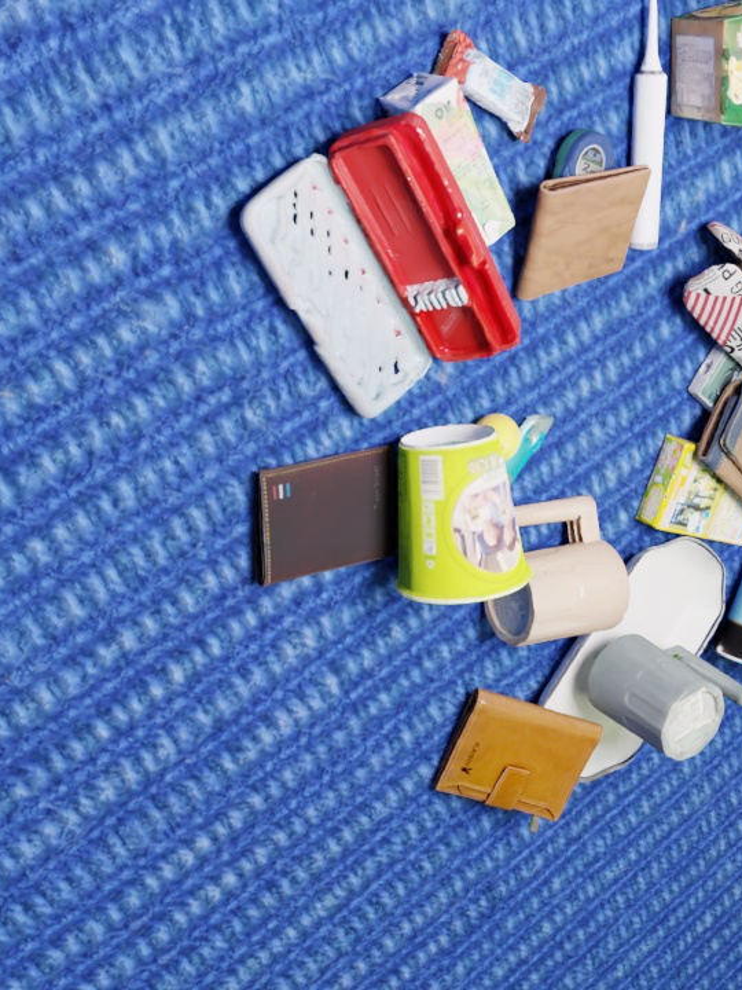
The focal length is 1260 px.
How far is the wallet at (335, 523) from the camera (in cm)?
98.0
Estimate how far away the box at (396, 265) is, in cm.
91.3
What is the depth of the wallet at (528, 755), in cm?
116.8
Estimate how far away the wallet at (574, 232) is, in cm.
101.3
